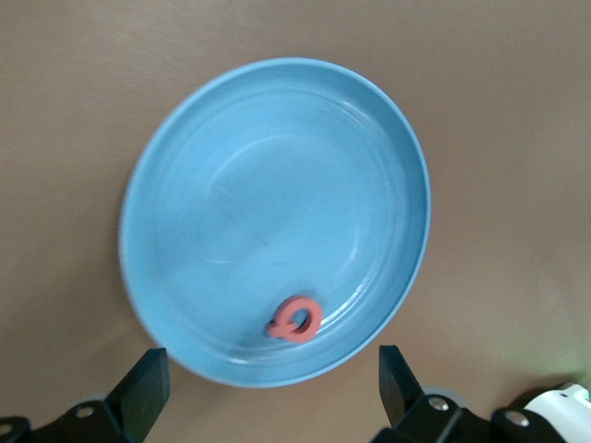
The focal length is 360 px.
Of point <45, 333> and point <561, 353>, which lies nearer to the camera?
Point <45, 333>.
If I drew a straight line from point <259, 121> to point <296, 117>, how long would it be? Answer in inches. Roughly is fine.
1 in.
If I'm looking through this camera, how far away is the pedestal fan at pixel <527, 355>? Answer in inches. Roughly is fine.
I can't answer that: there isn't a pedestal fan in the photo.
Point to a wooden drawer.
I'd need a view that shows the wooden drawer, and this one doesn't.
